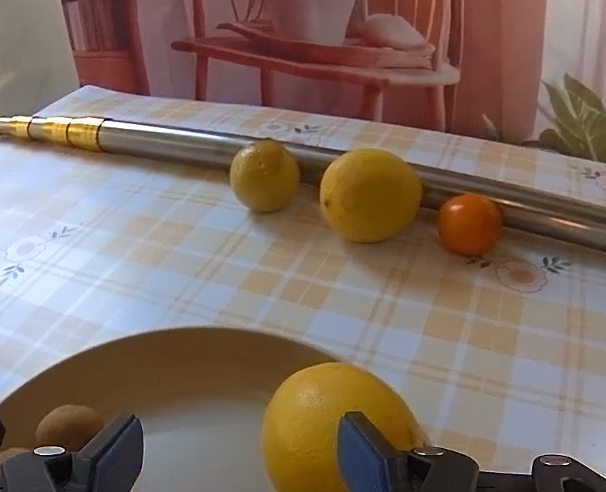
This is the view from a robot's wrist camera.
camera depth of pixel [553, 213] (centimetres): 33.6
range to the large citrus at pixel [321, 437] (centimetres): 17.8
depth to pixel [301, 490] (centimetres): 17.9
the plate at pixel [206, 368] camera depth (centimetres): 25.1
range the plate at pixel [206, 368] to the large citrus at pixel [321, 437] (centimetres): 8.9
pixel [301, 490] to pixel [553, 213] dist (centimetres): 24.4
